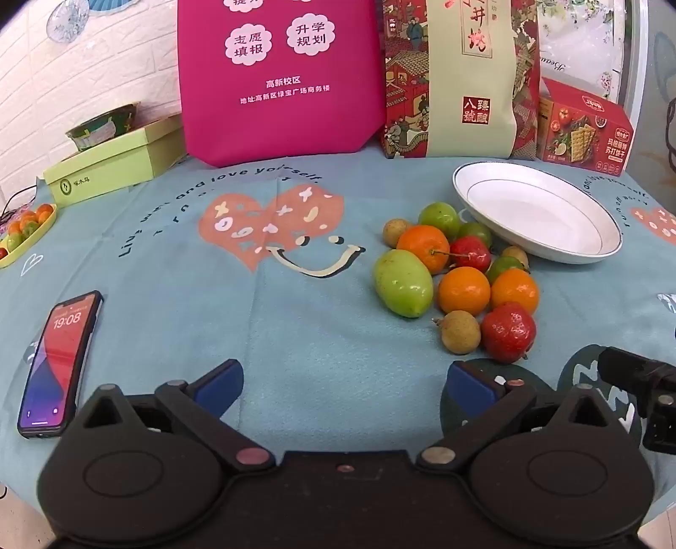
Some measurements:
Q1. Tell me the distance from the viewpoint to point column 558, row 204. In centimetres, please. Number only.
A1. 31.8

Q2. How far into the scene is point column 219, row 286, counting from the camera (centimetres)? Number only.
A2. 22.7

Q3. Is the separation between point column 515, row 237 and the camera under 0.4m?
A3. yes

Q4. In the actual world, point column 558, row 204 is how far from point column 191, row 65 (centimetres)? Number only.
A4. 53.7

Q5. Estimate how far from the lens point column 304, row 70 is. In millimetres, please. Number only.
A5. 358

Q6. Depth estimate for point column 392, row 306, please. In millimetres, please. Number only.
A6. 198

